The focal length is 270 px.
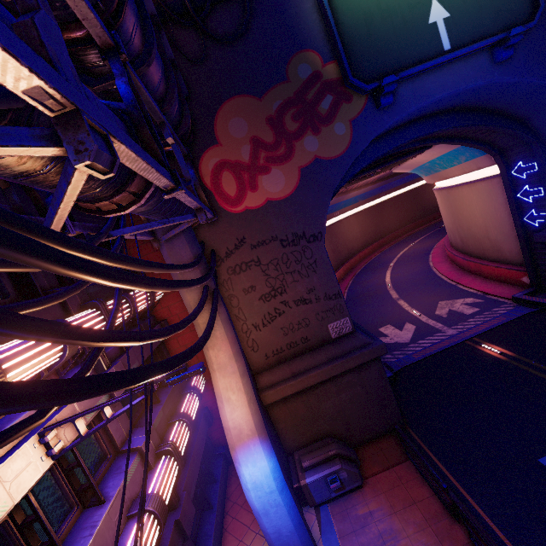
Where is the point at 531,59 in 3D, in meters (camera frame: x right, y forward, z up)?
(10.22, 10.77, 8.43)

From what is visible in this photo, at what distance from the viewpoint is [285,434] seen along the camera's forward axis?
1103 centimetres

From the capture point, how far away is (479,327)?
16.2m

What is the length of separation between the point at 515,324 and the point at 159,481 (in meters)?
18.6

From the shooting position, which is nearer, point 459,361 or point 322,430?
point 322,430

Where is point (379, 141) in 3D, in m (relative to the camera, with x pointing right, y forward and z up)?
(5.11, 13.12, 6.34)

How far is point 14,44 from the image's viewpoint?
54.6 inches

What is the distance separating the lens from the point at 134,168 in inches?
124

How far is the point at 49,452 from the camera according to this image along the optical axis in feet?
16.5

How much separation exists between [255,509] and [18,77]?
31.8 feet

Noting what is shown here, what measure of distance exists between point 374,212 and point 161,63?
49.7 metres

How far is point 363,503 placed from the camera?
9.17m

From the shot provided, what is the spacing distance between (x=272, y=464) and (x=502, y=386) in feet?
35.2

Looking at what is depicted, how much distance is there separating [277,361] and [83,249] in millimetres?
9490

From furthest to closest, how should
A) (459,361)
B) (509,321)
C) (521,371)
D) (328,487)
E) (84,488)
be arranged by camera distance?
(509,321) → (459,361) → (521,371) → (328,487) → (84,488)

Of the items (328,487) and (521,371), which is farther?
(521,371)

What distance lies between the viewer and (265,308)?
10.9m

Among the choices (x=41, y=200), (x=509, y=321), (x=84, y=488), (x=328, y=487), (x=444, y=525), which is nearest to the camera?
(x=41, y=200)

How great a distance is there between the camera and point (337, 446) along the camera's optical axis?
10.0m

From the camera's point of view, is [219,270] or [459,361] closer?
[219,270]

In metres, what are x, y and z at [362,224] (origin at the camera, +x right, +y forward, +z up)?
(15.81, 48.41, 8.55)

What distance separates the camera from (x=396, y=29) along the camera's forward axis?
959 centimetres

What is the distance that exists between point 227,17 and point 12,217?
37.9ft
